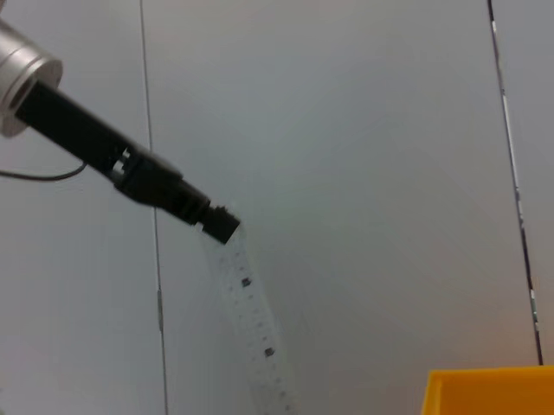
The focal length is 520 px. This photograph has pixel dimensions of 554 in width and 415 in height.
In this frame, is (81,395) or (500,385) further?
(81,395)

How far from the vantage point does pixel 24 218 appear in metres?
0.757

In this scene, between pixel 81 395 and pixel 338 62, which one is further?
pixel 81 395

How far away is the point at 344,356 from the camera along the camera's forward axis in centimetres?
51.4

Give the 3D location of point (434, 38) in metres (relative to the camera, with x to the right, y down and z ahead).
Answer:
(0.140, -0.157, 0.487)

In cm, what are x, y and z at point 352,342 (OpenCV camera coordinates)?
(6.8, 13.1, 51.1)

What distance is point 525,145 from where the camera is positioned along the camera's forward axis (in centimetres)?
44.7

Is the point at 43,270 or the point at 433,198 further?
the point at 43,270

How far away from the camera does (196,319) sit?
0.602 metres

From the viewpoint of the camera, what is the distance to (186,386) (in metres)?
0.604

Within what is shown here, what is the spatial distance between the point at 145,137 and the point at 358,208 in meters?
0.294

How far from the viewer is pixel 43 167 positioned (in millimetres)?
743

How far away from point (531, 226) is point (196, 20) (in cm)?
42.8

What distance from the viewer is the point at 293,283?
0.545 metres

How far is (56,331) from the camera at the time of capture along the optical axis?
0.712m

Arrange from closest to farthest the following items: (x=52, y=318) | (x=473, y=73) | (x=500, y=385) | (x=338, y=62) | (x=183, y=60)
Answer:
(x=500, y=385)
(x=473, y=73)
(x=338, y=62)
(x=183, y=60)
(x=52, y=318)

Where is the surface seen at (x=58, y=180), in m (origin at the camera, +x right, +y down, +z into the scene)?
(-0.308, -0.039, 0.727)

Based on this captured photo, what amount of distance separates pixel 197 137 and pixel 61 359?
358mm

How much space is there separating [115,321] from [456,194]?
0.439 m

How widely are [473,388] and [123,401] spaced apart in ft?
1.398

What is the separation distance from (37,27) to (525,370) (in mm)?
753

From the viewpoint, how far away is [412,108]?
19.43 inches

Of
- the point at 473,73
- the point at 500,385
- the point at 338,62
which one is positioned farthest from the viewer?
the point at 338,62
